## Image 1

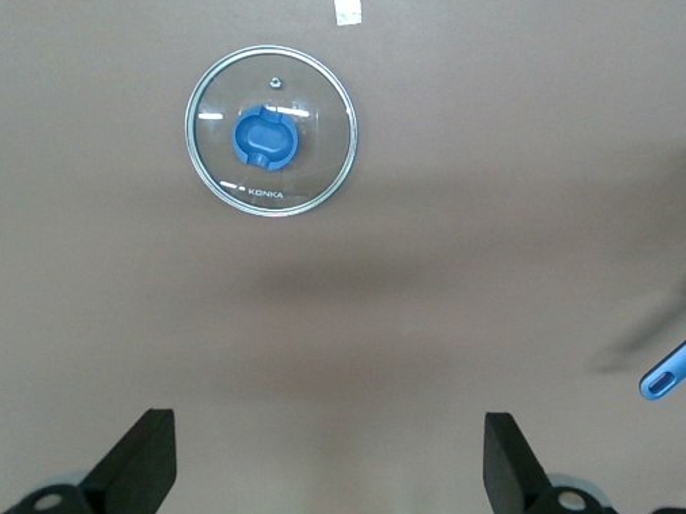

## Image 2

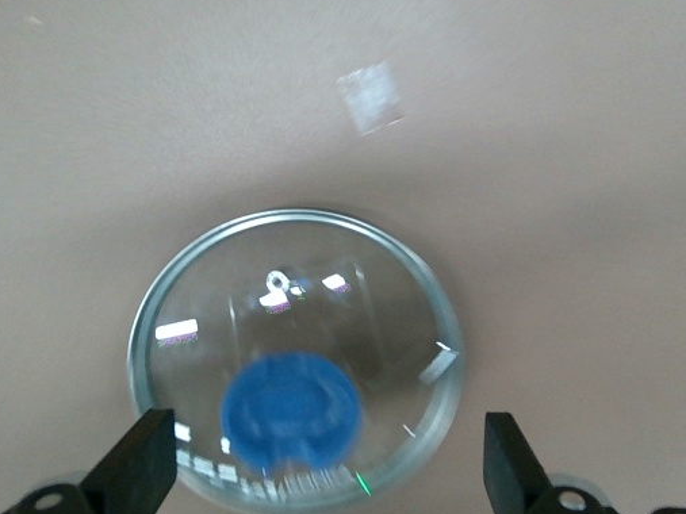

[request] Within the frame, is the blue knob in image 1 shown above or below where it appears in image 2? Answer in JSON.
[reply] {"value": "above"}
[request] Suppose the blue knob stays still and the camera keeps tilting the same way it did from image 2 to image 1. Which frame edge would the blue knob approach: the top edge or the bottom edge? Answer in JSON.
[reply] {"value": "the top edge"}
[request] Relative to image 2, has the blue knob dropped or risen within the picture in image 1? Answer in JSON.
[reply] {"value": "risen"}
